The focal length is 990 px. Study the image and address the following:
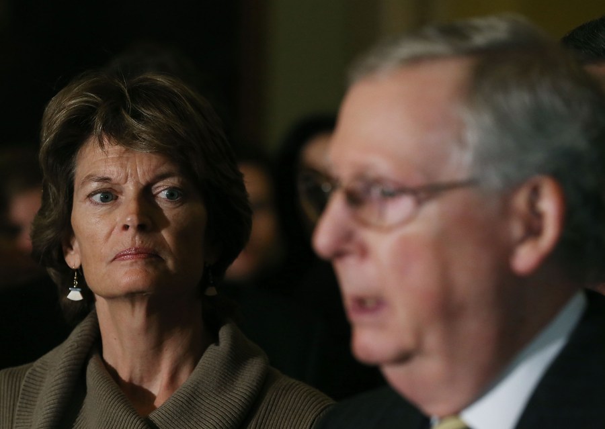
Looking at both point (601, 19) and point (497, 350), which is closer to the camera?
point (497, 350)

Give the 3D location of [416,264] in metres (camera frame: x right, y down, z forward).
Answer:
(0.23, 0.10, 1.97)

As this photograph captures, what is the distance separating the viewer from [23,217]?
17.2 ft

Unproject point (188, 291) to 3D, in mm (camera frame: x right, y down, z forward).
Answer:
(-370, 251, 3205)

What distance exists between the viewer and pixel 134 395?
10.5 feet

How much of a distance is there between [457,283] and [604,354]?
0.36 meters

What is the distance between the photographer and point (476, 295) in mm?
1975

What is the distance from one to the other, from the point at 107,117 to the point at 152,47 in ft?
8.64

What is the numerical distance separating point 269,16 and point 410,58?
6.88 metres

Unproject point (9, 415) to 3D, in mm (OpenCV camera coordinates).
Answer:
(-980, 675, 3303)

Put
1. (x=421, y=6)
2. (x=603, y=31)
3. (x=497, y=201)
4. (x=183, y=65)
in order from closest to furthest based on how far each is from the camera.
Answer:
1. (x=497, y=201)
2. (x=603, y=31)
3. (x=183, y=65)
4. (x=421, y=6)

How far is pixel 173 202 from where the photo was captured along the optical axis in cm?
311

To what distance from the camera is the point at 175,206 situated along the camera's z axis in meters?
3.11

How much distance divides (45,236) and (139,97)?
0.58 m

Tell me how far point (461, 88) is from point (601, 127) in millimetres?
298

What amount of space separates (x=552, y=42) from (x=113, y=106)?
62.7 inches

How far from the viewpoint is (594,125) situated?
200 cm

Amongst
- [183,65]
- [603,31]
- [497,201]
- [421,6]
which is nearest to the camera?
[497,201]

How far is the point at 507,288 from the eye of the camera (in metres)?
1.99

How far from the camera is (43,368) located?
3385 millimetres

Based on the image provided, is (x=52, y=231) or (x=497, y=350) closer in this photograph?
(x=497, y=350)

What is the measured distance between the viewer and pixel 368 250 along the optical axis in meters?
2.04
